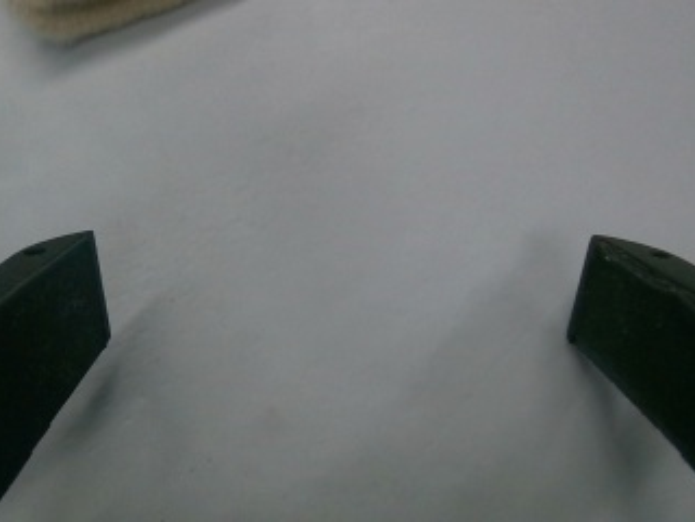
(1) Where along the depth axis is the point at (541, 331), counting from the camera?
Solution: 4.2 in.
(2) Given 9 in, is the point at (459, 118) nearer the camera than that?
Solution: Yep.
(3) Guess how far the point at (177, 457) is from the lens.
Solution: 3.6 in.
(4) Is the point at (437, 44) farther from the camera than the point at (300, 249)?
Solution: Yep.
